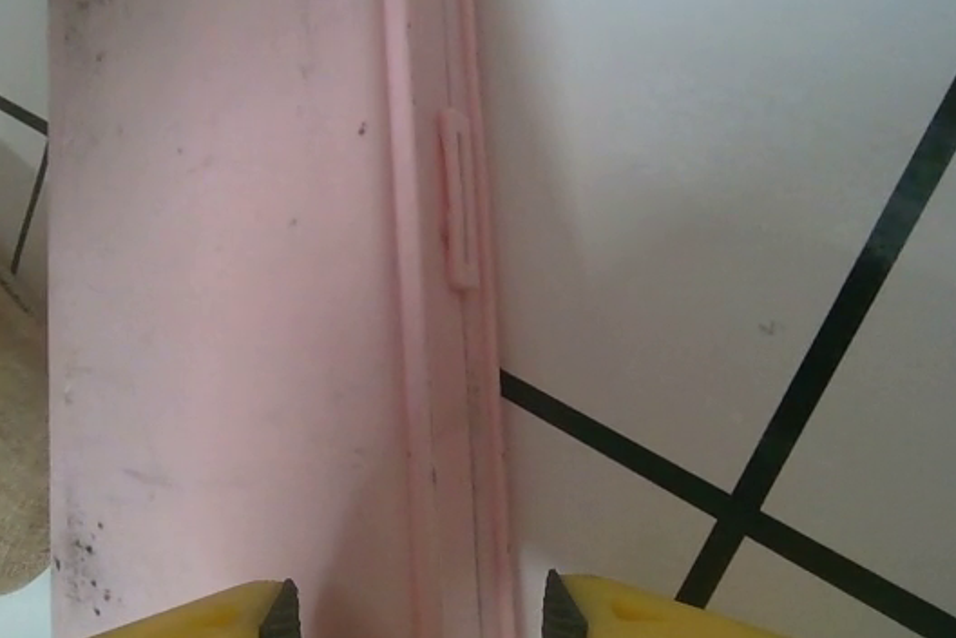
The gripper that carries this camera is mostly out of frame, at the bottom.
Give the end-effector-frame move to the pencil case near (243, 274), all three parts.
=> left by 2.7 cm; up by 3.3 cm; forward by 3.7 cm
